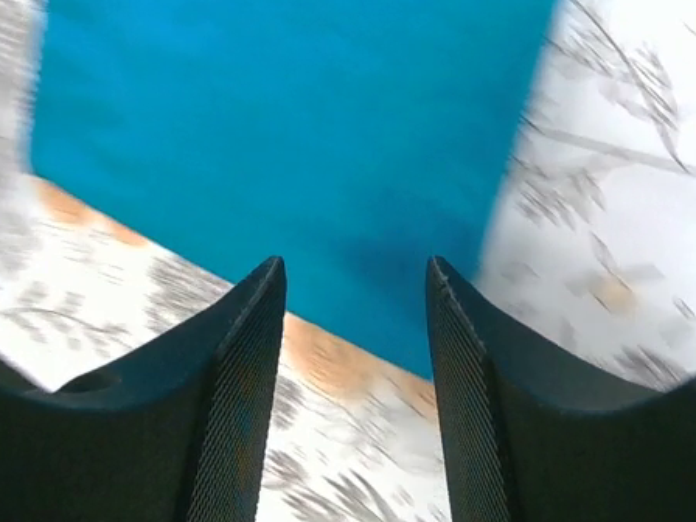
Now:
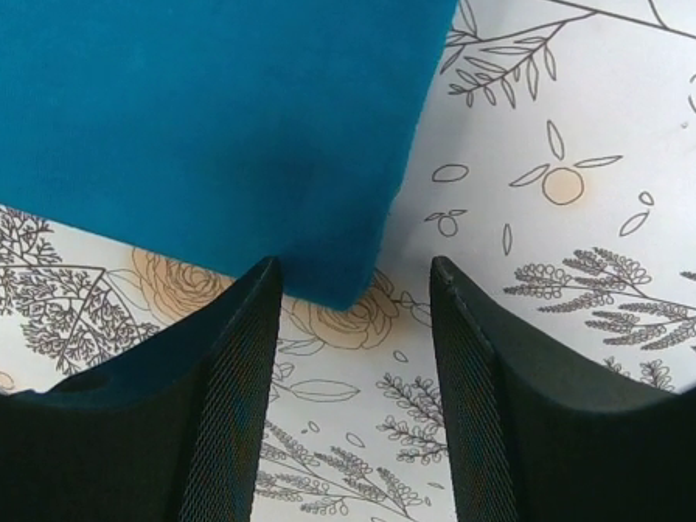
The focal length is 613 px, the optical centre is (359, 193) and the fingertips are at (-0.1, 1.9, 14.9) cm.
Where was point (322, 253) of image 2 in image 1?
[417, 329]
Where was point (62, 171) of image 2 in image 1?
[251, 251]
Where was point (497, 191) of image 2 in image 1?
[558, 293]
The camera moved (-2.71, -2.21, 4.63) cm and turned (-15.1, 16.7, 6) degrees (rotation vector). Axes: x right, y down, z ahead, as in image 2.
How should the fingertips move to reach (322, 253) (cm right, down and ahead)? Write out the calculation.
In image 1: (417, 329)
Lens distortion: small
Without the rotation = (417, 329) rotated by (15.1, -16.7, -6) degrees = (242, 168)
Parallax in y = 168 - 253 = -85 px
Pixels from centre = 168 - 193 = -25 px
Depth = (focal length * move down - pixels from centre * move ahead) / parallax = (613 * (-2.21) - (-25) * 4.63) / (-85) = (-1354.73 - (-115.75)) / (-85) = -1238.98 / (-85) = 14.6 cm
Right of the camera = (x - centre x) * depth / focal length = (322 - 359) * 14.6 / 613 = -0.9 cm
Down from the camera = (y - centre y) * depth / focal length = (253 - 193) * 14.6 / 613 = 1.4 cm
From the fingertips = (right, down, depth) - fingertips = (-0.9, 1.4, 14.6) - (-0.1, 1.9, 14.9) = (-0.8, -0.5, -0.3) cm
Would the fingertips close on that exact spot? yes
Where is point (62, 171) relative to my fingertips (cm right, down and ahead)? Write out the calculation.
In image 1: (251, 251)
Lens distortion: small
Without the rotation = (251, 251) rotated by (15.1, -16.7, -6) degrees = (47, 108)
Parallax in y = 108 - 171 = -63 px
Pixels from centre = 108 - 193 = -85 px
Depth = (focal length * move down - pixels from centre * move ahead) / parallax = (613 * (-2.21) - (-85) * 4.63) / (-63) = (-1354.73 - (-393.55)) / (-63) = -961.18 / (-63) = 15.3 cm
Right of the camera = (x - centre x) * depth / focal length = (62 - 359) * 15.3 / 613 = -7.4 cm
Down from the camera = (y - centre y) * depth / focal length = (171 - 193) * 15.3 / 613 = -0.5 cm
From the fingertips = (right, down, depth) - fingertips = (-7.4, -0.5, 15.3) - (-0.1, 1.9, 14.9) = (-7.3, -2.4, 0.4) cm
Would the fingertips close on that exact spot? no
